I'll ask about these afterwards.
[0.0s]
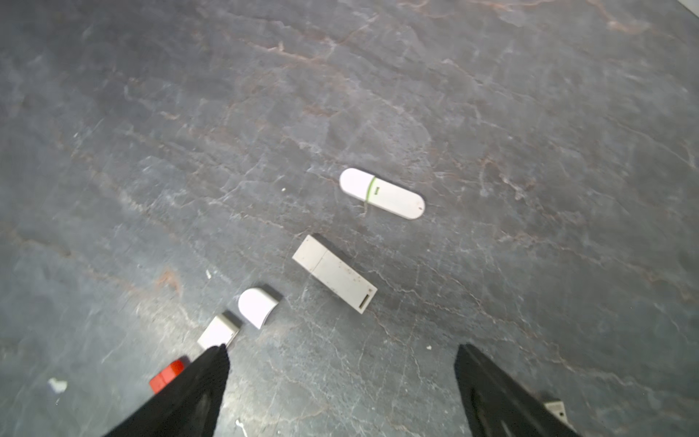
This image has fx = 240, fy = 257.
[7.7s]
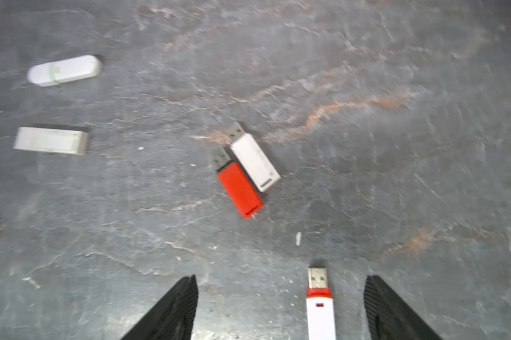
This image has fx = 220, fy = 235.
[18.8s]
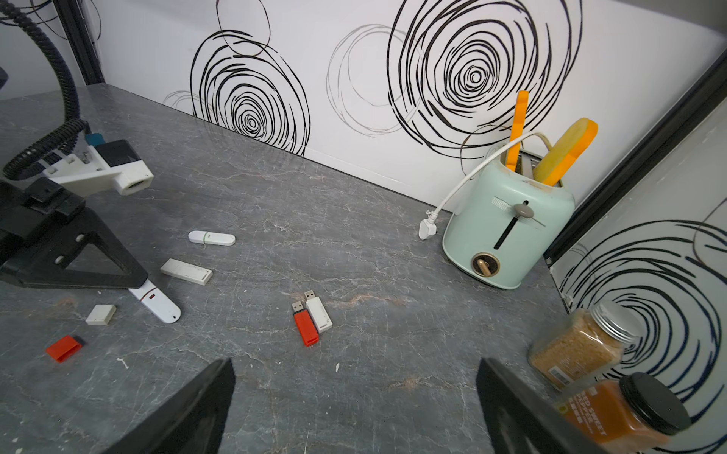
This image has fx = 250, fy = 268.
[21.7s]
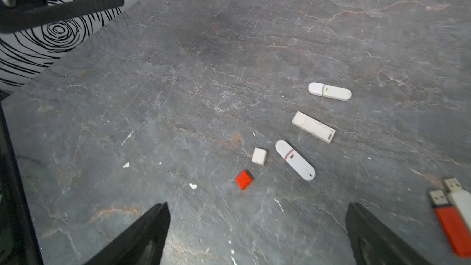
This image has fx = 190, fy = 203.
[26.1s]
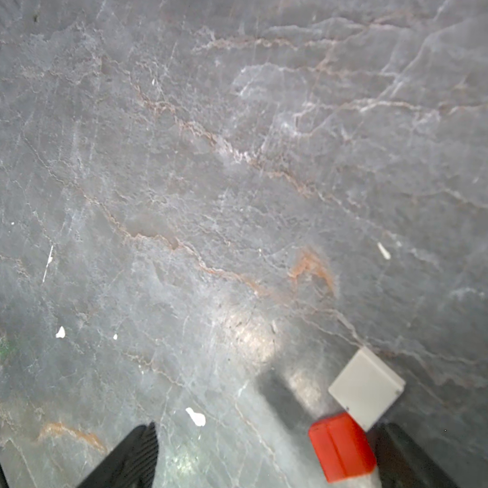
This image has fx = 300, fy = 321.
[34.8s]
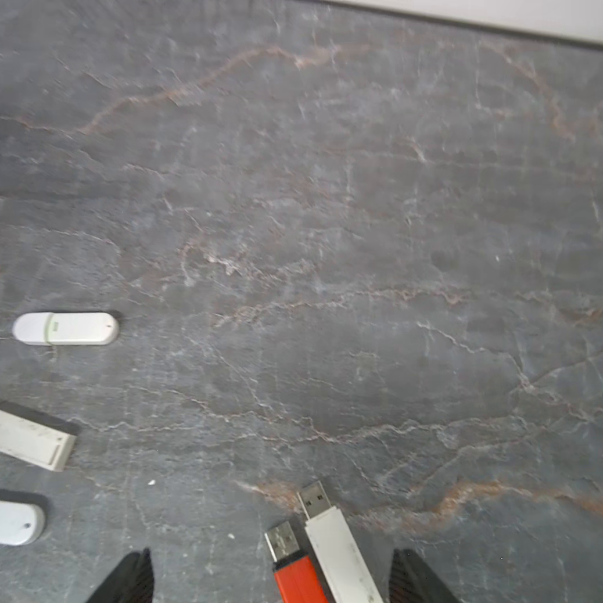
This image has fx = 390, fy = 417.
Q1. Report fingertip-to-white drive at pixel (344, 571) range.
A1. 9 cm

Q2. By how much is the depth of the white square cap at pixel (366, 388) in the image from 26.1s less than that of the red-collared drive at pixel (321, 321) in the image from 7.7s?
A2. 5 cm

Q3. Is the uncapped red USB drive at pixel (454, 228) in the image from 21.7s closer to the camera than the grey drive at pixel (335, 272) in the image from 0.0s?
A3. No

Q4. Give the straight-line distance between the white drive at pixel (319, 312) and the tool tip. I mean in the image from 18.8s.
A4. 23 cm

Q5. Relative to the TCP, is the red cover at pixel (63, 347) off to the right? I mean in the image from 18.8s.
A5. No

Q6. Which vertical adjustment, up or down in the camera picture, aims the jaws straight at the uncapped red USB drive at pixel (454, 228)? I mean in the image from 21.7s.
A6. Down

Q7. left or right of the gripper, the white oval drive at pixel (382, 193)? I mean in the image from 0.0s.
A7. Right

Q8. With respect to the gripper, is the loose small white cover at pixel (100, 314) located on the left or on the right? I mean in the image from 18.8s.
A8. Left

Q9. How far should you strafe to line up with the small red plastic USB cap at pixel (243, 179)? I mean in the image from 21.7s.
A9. Left: 2 cm

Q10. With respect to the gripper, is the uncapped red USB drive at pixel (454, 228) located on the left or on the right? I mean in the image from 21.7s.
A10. Right

